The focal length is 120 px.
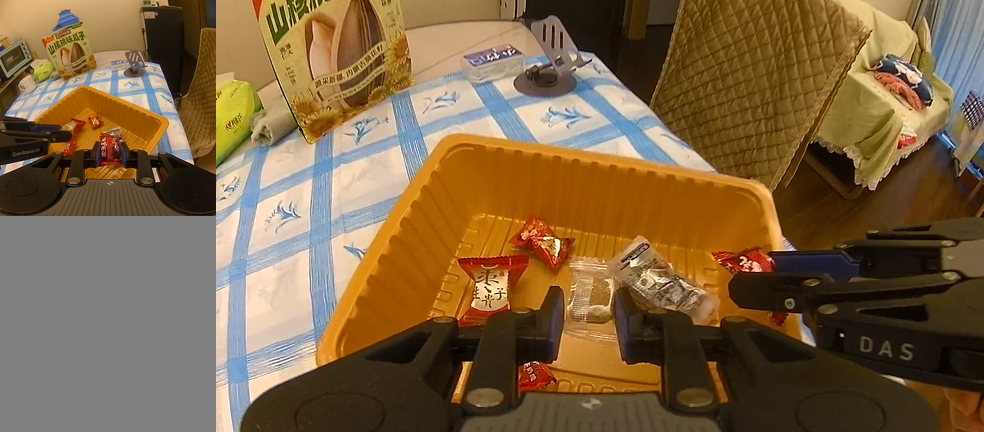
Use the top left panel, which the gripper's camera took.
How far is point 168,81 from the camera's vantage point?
3.012 feet

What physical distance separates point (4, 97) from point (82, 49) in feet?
4.221

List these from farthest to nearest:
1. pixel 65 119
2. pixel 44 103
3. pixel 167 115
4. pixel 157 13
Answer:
pixel 157 13, pixel 44 103, pixel 65 119, pixel 167 115

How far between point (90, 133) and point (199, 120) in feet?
2.178

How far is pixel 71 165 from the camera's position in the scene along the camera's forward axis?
0.229 feet

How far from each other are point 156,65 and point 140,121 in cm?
38.4

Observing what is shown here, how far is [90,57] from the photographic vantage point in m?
0.555

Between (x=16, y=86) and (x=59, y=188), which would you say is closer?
(x=59, y=188)

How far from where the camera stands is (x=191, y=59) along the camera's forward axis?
218.0 centimetres

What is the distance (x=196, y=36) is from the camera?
173.3 centimetres

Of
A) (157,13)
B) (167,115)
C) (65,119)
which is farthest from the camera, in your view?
(157,13)

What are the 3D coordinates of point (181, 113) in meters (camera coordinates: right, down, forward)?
(0.455, 0.027, 0.682)

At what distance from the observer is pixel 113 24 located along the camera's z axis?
3.159 feet

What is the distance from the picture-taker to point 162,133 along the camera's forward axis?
189 millimetres

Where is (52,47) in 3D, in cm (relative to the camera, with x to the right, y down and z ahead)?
(-24.1, -26.7, 46.3)

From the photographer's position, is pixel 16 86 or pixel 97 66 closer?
pixel 97 66

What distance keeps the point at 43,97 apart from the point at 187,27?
304.8 centimetres

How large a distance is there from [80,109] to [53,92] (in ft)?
0.771

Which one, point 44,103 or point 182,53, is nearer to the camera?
point 44,103

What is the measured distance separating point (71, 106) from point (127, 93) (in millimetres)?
177

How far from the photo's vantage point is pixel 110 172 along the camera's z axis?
0.716ft

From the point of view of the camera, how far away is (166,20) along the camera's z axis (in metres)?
0.621

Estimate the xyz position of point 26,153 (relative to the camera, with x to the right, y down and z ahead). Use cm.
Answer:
(-8.1, 4.4, 9.8)
